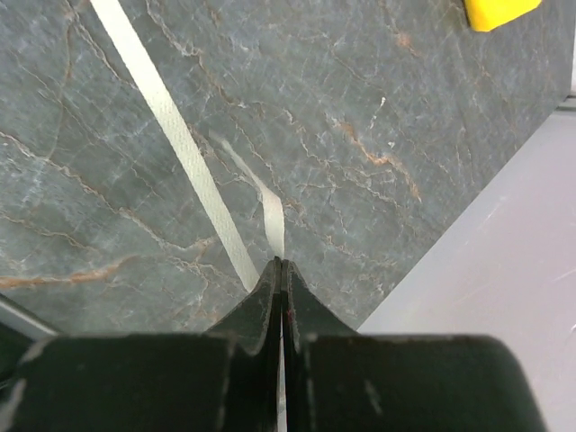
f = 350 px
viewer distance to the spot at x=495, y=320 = 41.7 centimeters
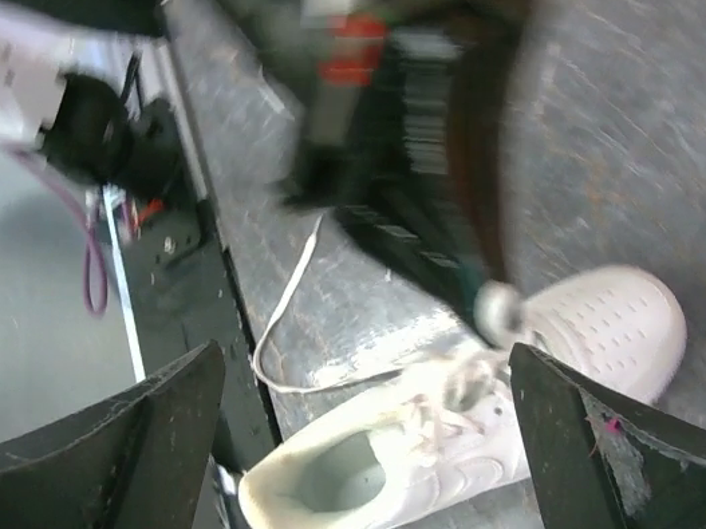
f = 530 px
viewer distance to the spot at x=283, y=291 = 46.3 centimeters
